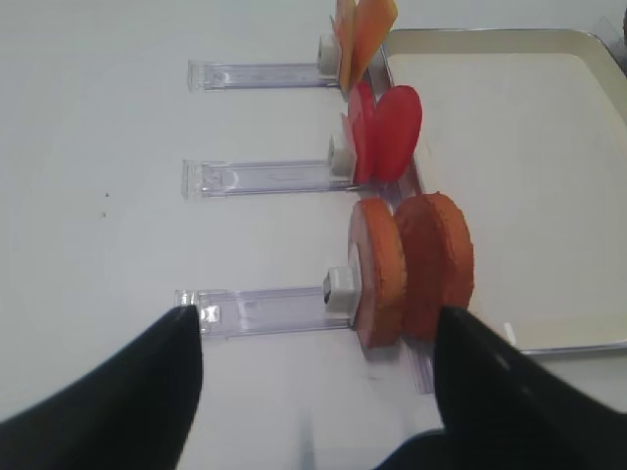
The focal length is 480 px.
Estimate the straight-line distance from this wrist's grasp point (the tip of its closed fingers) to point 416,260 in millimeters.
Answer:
209

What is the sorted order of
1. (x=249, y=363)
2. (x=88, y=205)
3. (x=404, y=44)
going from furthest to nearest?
(x=404, y=44)
(x=88, y=205)
(x=249, y=363)

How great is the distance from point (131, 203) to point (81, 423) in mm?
354

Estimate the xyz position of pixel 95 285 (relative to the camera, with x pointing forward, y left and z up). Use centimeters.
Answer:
(35.7, 16.2, -5.4)

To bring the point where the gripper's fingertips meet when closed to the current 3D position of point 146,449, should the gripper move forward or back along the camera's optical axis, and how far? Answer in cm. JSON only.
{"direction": "back", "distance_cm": 3.3}

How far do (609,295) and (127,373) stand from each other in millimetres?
398

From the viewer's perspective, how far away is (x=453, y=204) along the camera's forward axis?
0.302 m

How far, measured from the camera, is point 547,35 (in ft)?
1.792

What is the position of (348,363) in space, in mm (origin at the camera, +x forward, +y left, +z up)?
(335, -23, -105)

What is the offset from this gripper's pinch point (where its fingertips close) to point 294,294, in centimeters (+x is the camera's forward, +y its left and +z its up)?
(24.1, 1.6, -3.3)

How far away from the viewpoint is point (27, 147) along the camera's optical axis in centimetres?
42.8

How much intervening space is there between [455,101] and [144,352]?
0.466 meters

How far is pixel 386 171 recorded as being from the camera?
0.384 metres

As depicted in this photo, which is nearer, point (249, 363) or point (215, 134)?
point (249, 363)

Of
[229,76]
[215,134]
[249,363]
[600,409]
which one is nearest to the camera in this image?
[600,409]

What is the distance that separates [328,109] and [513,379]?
1.380 feet

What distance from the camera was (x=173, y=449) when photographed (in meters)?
0.102

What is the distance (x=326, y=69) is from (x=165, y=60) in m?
0.170

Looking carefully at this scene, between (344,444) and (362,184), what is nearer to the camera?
(344,444)

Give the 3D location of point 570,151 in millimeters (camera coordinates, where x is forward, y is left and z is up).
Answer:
(464, -246, 59)

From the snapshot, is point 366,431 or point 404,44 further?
point 404,44

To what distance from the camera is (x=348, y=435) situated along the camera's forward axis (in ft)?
1.012

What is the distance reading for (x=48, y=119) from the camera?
17.62 inches

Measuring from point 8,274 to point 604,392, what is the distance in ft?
1.427

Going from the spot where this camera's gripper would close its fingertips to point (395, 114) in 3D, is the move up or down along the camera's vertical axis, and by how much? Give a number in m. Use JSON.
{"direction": "up", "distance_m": 0.105}

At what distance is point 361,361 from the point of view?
1.103ft

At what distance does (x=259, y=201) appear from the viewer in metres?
0.411
